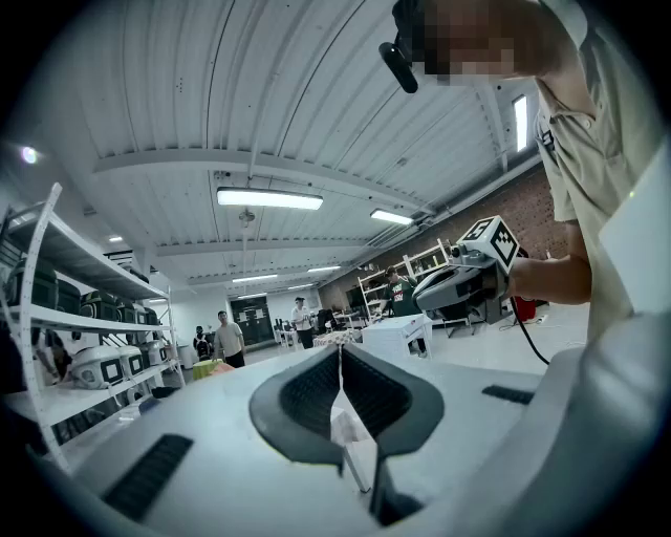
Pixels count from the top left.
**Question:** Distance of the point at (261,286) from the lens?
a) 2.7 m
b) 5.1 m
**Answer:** b

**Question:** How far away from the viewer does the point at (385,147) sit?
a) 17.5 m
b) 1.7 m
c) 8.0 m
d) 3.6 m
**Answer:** b

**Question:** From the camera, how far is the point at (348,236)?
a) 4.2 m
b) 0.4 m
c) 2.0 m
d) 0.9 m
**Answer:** a

